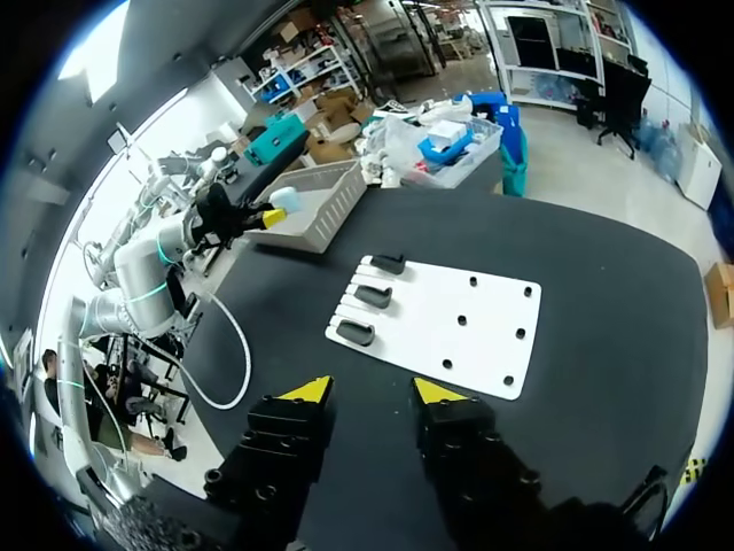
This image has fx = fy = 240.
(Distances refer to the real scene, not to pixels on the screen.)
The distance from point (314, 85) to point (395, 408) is 417.4 centimeters.
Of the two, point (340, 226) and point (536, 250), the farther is point (340, 226).
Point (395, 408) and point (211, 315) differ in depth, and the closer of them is point (395, 408).
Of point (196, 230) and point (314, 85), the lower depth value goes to point (196, 230).
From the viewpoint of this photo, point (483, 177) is 67.2 centimeters away.
